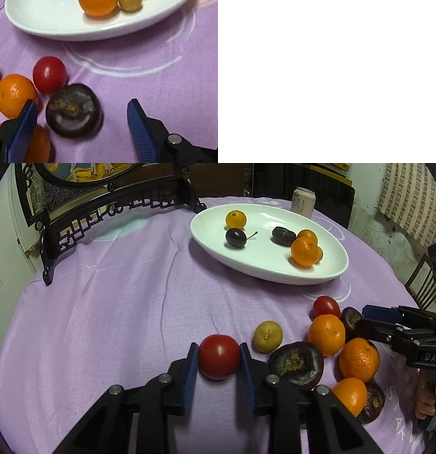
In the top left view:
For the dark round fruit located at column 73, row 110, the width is 3.9 cm.
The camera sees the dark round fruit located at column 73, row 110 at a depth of 12.4 cm.
